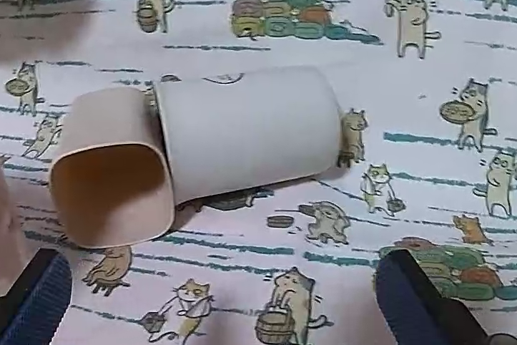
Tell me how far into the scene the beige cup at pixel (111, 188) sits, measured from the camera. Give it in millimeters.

296 millimeters.

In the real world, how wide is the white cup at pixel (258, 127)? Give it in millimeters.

Looks like 71 millimeters.

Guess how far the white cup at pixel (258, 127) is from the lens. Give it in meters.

0.26 meters.

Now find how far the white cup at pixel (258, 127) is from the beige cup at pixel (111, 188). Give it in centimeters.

About 11 centimeters.

